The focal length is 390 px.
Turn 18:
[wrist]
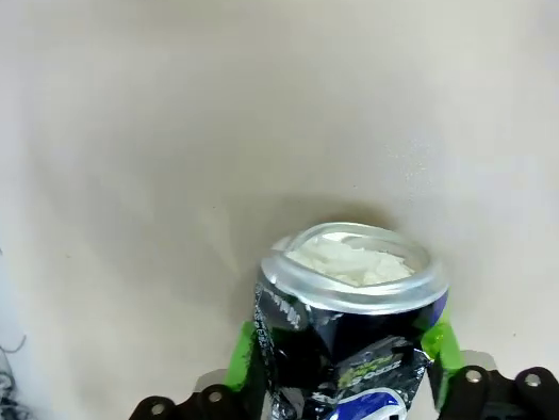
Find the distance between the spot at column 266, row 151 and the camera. 13.2 cm
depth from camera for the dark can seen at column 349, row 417 10.7 cm
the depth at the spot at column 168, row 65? 12.3 cm
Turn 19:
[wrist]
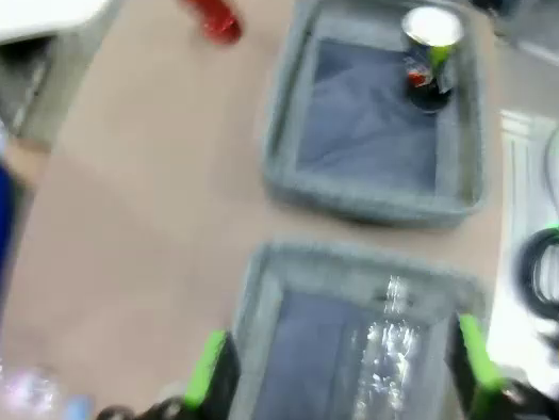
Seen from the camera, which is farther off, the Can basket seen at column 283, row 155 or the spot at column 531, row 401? the Can basket seen at column 283, row 155
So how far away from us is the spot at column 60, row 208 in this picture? 44.2 cm
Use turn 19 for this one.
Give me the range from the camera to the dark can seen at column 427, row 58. 34.9 cm
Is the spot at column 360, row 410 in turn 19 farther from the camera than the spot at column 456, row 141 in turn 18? yep
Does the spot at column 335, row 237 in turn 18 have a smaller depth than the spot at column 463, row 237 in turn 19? yep
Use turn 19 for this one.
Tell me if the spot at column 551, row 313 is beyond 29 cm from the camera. yep
